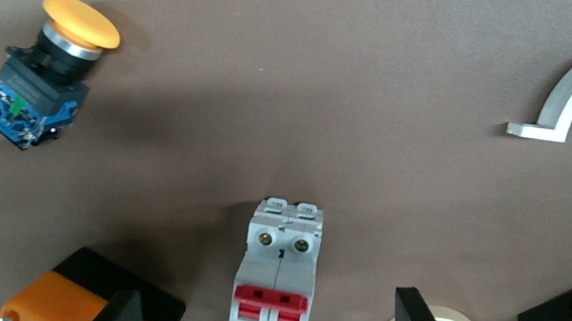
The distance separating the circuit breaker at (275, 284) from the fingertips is 27 millimetres.
